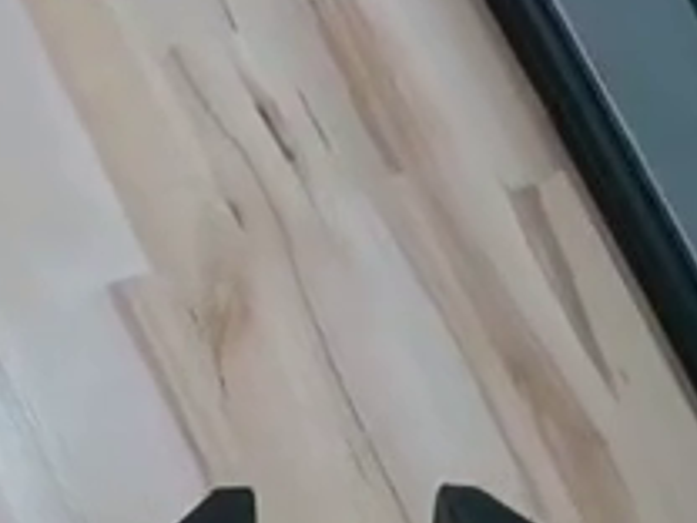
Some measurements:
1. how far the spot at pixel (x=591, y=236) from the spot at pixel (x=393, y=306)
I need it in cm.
12.2 cm
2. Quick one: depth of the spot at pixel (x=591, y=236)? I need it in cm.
53.8 cm
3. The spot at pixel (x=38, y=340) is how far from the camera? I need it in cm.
39.1 cm
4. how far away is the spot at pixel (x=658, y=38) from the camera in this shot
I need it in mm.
1980 mm
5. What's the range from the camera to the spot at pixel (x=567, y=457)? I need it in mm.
485 mm
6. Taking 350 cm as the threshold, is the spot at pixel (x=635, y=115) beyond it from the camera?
No
